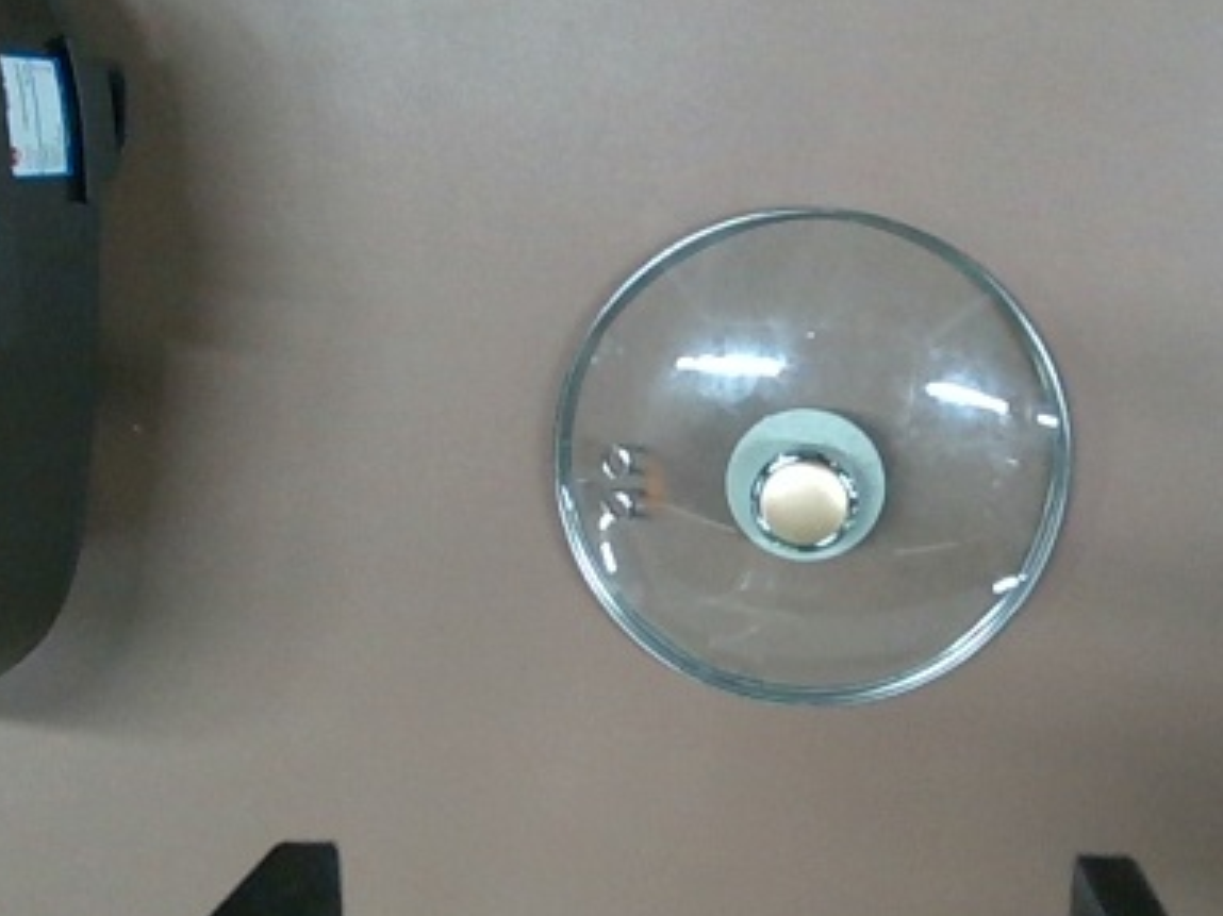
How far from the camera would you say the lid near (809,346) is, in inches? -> 22.6 inches.
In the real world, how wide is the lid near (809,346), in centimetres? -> 24.6 centimetres.
